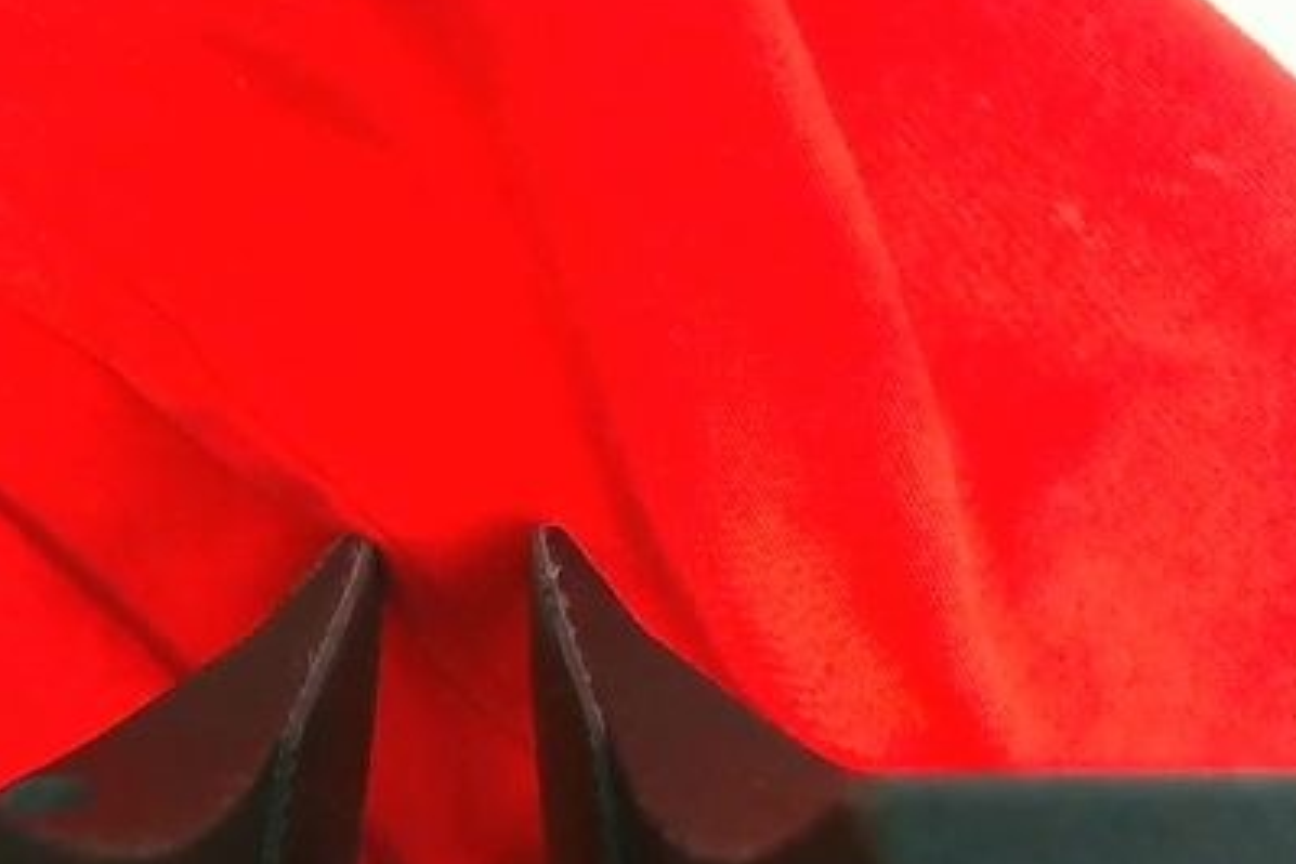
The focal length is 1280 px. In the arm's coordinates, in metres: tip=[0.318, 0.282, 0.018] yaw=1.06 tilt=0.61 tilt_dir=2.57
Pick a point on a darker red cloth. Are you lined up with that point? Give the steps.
Darker red cloth: pixel (95, 102)
Going straight down, the gripper lands at: (450, 555)
Error right in the picture ≈ -0.037 m
Error up in the picture ≈ 0.052 m
Picture right, in the arm's axes = (cos(yaw), sin(yaw)) = (cos(1.06), sin(1.06)) = (0.489, 0.872)
Picture up, in the arm's axes = (-sin(yaw), cos(yaw)) = (-0.872, 0.489)
Move = error right * picture right + error up * picture up = -0.037 * (0.489, 0.872) + 0.052 * (-0.872, 0.489) = (-0.063, -0.007) m
Target = tip + move = (0.318, 0.282) + (-0.063, -0.007) = (0.255, 0.275) m
Distance to move = sqrt((-0.063)^2 + (-0.007)^2) = 0.063 m
Lined up (within 0.02 m)? 0.063 >= 0.02, so no
